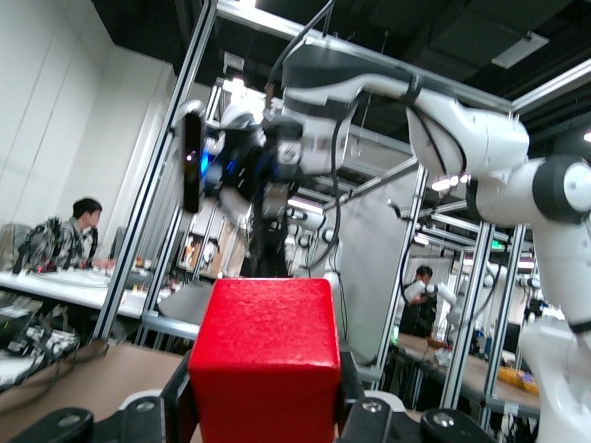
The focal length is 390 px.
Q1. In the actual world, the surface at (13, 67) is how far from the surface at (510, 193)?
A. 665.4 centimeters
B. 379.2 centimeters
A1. B. 379.2 centimeters

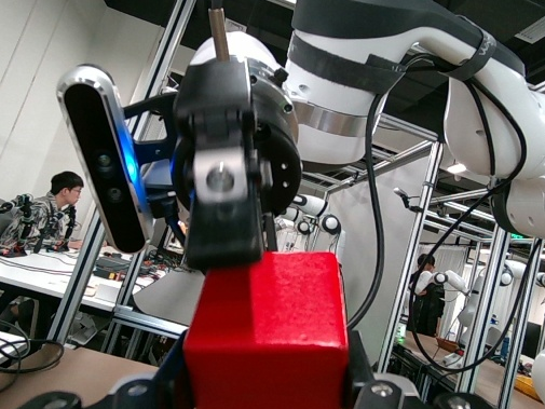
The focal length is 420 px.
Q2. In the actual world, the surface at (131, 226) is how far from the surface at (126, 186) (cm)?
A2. 2.4 centimeters

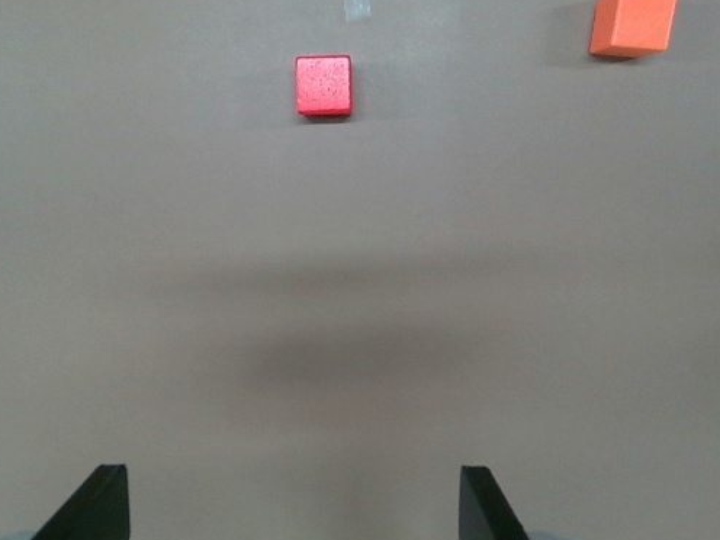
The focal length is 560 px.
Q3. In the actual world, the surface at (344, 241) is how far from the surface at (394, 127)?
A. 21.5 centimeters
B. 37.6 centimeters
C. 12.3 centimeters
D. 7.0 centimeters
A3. C. 12.3 centimeters

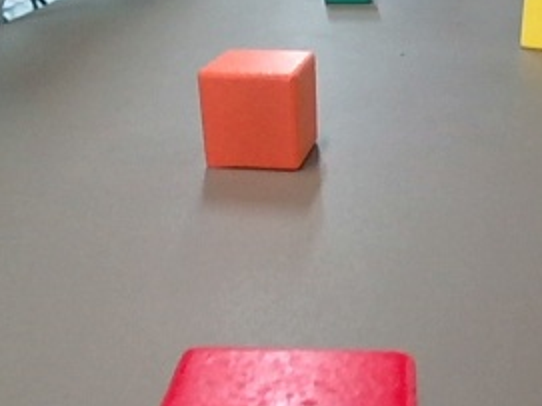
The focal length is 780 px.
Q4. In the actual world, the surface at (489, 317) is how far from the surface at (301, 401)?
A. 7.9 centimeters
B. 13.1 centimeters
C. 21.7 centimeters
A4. B. 13.1 centimeters

